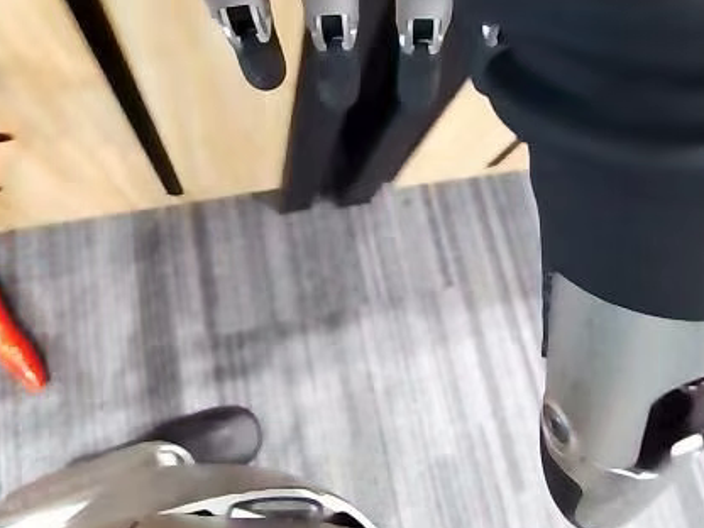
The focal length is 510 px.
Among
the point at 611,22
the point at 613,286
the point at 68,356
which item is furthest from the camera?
the point at 68,356

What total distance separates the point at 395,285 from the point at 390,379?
0.418 feet

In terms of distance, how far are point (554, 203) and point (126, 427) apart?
26.26 inches

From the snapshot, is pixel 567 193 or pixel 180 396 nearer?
pixel 567 193

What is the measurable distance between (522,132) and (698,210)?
0.90 inches

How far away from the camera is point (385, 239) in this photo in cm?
72.4

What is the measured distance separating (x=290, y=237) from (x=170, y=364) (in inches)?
8.52

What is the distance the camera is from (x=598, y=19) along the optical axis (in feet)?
0.15

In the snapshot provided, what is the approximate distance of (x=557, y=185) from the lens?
0.213 ft

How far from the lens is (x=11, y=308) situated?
0.65 m

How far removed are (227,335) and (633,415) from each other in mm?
628

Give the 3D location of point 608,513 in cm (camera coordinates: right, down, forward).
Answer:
(5.5, 5.3, 10.9)

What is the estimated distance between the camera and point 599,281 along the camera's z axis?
0.225 ft

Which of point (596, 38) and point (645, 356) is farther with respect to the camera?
point (645, 356)

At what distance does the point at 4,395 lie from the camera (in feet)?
2.06

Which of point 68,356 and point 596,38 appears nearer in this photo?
point 596,38

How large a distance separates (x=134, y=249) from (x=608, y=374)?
672 mm

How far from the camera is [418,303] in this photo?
2.351 feet

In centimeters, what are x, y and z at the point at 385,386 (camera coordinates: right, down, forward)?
(4.5, 16.1, 68.9)

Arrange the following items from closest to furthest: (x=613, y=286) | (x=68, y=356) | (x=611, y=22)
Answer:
(x=611, y=22) < (x=613, y=286) < (x=68, y=356)

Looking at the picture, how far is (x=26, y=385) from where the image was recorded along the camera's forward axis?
630 millimetres

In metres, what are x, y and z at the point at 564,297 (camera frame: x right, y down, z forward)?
(0.033, 0.005, 0.078)

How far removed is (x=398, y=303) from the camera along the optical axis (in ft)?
2.34
